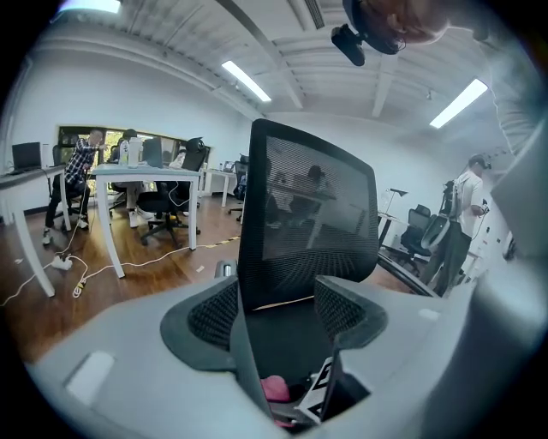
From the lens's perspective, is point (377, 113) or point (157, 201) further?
point (377, 113)

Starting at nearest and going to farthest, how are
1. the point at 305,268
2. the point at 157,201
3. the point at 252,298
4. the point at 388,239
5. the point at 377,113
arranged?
the point at 252,298 → the point at 305,268 → the point at 157,201 → the point at 377,113 → the point at 388,239

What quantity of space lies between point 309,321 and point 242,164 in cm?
235.6

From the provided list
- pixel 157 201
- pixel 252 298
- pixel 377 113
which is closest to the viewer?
pixel 252 298

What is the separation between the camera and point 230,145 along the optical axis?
10.964 ft

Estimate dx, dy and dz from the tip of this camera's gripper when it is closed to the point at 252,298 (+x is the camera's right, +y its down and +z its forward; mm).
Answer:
(-57, 120, 133)

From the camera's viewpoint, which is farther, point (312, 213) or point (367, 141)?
point (367, 141)

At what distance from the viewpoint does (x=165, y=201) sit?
37.39 inches

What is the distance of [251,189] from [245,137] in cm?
394.8

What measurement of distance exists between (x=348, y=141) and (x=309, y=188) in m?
2.777

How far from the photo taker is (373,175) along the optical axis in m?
0.416

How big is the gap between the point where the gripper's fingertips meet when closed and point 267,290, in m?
0.184

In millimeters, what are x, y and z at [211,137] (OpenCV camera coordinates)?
(-1612, -1998, 2798)

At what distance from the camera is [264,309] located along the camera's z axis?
0.342 metres

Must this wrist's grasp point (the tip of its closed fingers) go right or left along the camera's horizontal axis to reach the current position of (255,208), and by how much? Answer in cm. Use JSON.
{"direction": "left", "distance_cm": 4.6}

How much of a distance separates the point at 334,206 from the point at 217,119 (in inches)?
146.30

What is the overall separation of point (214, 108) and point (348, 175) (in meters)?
3.649

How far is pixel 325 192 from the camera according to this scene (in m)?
0.339

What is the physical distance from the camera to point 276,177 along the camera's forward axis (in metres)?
0.278

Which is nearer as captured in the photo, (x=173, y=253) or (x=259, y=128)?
(x=259, y=128)

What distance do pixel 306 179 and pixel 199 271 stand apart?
1061 mm

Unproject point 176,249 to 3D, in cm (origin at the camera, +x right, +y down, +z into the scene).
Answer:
(-95.6, 32.7, 105.7)

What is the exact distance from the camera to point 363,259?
37.0 centimetres

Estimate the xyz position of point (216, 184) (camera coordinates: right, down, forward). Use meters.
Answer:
(-1.623, -0.865, 3.315)

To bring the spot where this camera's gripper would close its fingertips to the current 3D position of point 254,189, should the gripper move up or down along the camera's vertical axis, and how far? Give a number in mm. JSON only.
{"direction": "up", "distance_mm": 105}

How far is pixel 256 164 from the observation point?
255 mm

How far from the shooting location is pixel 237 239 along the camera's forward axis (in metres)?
1.548
